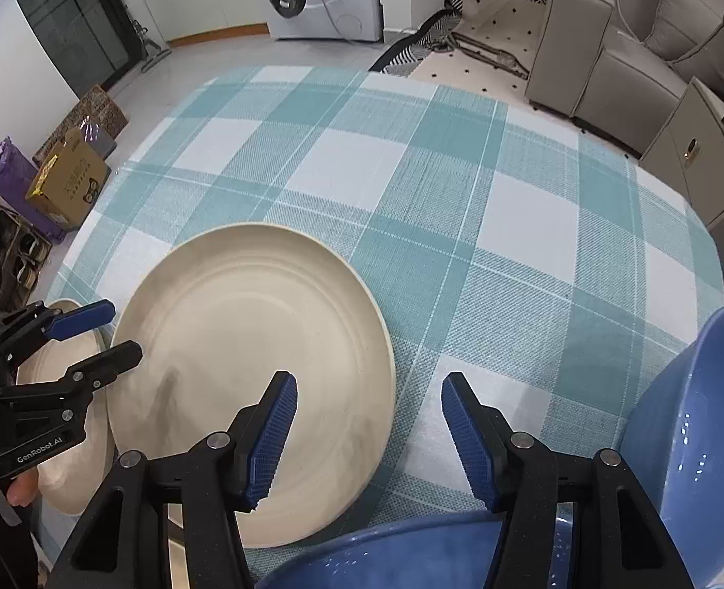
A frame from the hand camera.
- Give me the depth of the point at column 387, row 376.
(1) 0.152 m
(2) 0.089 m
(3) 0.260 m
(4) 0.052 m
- 1
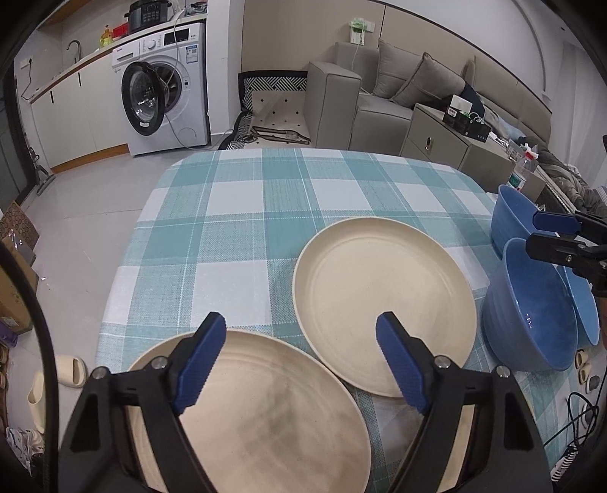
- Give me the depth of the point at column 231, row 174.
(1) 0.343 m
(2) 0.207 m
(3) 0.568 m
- 1
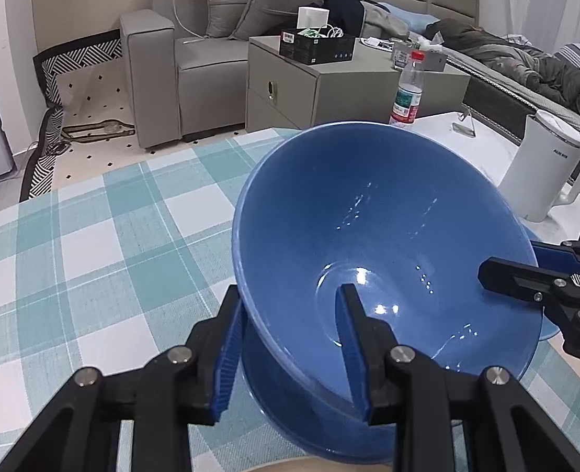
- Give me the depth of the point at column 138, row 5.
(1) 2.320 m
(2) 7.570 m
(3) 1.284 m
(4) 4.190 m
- 3
